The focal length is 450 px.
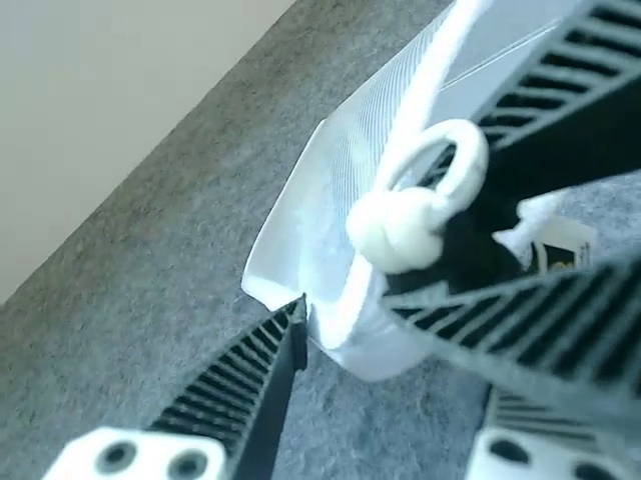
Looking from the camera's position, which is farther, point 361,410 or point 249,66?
point 249,66

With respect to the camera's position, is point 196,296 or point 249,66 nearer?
point 196,296

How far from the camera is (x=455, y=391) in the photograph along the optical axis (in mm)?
201

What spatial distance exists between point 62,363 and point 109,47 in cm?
25.5

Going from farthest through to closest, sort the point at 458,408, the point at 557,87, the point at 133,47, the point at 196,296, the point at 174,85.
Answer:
the point at 174,85
the point at 133,47
the point at 196,296
the point at 458,408
the point at 557,87

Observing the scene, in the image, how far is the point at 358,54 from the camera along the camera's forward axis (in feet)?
1.18

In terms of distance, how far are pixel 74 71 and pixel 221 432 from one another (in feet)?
1.25

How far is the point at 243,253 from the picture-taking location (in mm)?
308

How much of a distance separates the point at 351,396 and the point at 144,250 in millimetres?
220

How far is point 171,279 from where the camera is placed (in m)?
0.33

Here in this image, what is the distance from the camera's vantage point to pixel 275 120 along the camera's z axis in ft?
1.21

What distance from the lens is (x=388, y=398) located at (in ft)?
0.70

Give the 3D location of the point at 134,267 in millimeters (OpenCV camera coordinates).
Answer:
(-146, 23, 357)

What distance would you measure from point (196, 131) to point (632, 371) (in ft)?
1.37

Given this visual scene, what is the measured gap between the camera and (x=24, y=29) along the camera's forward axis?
33.6 centimetres

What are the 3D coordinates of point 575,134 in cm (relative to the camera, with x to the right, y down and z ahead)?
(3.4, -1.4, 6.1)

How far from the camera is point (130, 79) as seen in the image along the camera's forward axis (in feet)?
1.30

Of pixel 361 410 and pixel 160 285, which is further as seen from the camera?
pixel 160 285

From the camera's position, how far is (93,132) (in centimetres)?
39.9

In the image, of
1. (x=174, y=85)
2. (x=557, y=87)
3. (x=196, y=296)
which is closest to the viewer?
(x=557, y=87)

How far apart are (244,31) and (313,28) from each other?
72mm

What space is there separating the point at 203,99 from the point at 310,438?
33.7 cm

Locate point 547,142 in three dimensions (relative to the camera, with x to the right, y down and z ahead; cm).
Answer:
(3.2, -1.4, 6.4)
